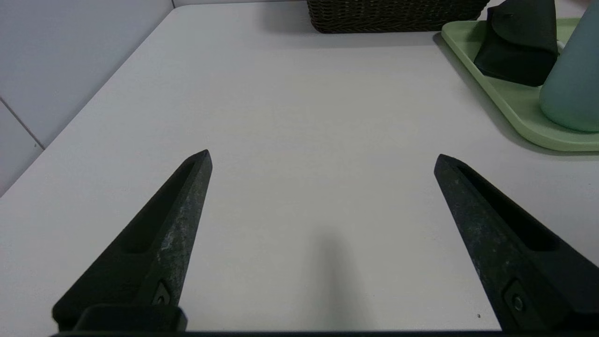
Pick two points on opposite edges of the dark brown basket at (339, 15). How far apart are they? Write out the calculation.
True size ≈ 23.4 cm
Opposite edges: (310, 16), (478, 16)
Apparent size = 478 − 310 = 168 px
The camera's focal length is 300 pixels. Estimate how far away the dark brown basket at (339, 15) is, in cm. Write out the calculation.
Depth = focal length × true size / apparent size = 300 × 23.4 / 168 = 41.8 cm
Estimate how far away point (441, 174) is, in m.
0.114
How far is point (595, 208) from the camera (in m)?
0.211
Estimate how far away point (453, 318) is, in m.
0.165
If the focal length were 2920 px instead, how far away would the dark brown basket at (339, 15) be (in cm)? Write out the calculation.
Depth = focal length × true size / apparent size = 2920 × 23.4 / 168 = 406.7 cm
